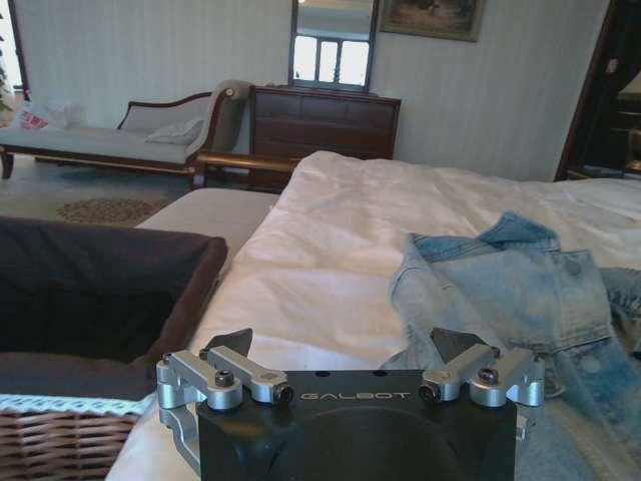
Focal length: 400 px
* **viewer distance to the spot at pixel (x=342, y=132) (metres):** 3.14
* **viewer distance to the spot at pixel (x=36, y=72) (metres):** 3.53
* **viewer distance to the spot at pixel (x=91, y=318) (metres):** 0.58
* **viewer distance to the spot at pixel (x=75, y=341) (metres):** 0.54
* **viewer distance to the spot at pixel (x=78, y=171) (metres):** 3.54
